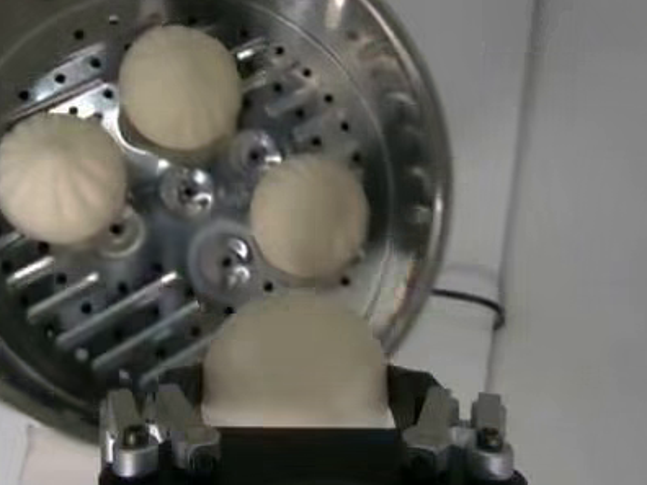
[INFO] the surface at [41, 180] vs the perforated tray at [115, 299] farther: perforated tray at [115, 299]
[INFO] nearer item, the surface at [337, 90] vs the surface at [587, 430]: surface at [337, 90]
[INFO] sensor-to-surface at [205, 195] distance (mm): 346
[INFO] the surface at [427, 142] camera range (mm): 312
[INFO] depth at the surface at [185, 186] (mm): 344
